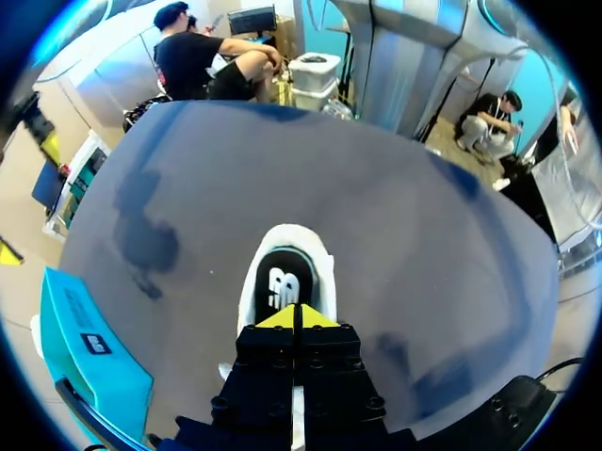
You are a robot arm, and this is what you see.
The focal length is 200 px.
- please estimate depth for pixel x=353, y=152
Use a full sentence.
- Along the camera's viewing axis, pixel x=353, y=152 is 352 mm out.
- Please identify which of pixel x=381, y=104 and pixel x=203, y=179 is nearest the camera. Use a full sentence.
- For pixel x=381, y=104 versus pixel x=203, y=179, closer to the camera is pixel x=203, y=179.
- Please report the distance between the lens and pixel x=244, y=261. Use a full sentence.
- In camera coordinates, pixel x=244, y=261 has a depth of 278 mm.
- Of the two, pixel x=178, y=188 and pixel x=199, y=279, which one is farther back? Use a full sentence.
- When pixel x=178, y=188 and pixel x=199, y=279 are compared by camera distance, the farther is pixel x=178, y=188.
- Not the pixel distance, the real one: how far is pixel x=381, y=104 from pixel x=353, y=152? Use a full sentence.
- Measured in 3D, the distance from pixel x=381, y=104 to pixel x=353, y=152 is 390 mm.
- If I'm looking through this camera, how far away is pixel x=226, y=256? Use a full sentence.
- Relative to the camera, pixel x=226, y=256 sits at a depth of 282 mm.
